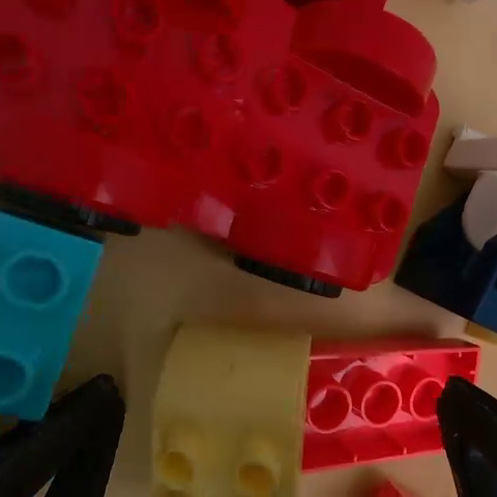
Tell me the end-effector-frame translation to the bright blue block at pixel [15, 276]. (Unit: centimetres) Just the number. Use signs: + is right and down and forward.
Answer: -4.4, -4.0, -1.2
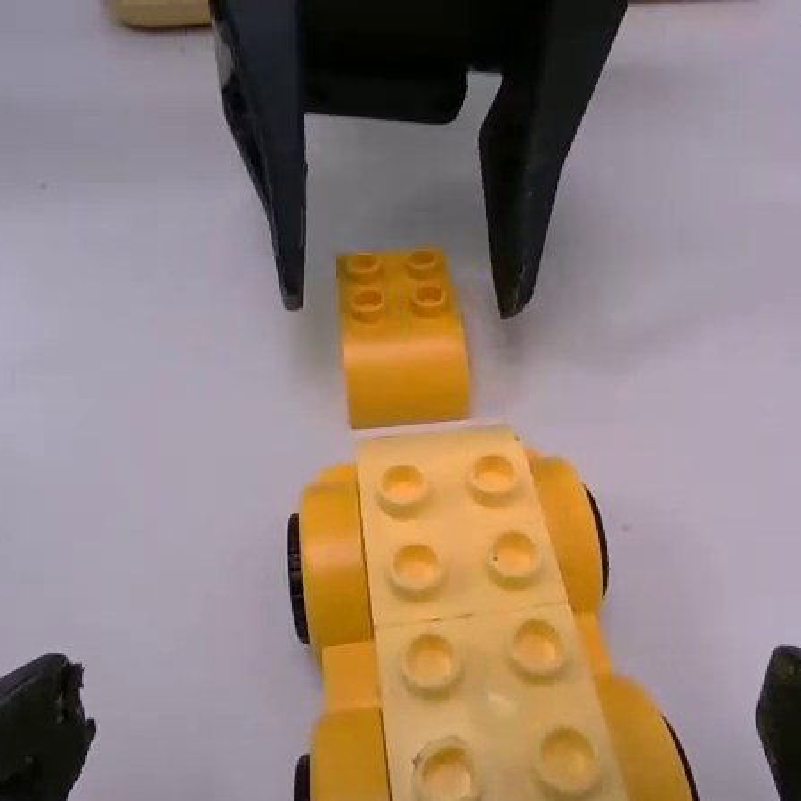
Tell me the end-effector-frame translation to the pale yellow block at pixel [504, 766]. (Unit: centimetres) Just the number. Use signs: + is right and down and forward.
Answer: +1.1, +1.0, -0.4
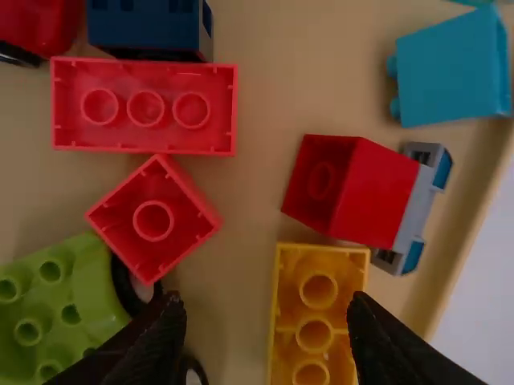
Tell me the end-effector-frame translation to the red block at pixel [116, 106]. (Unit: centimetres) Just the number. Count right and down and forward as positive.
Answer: -5.1, -5.3, +3.9
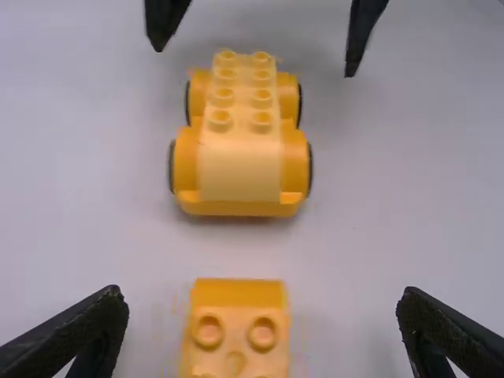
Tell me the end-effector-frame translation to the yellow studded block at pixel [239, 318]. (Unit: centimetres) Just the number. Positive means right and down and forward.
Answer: -0.7, +0.4, -0.3
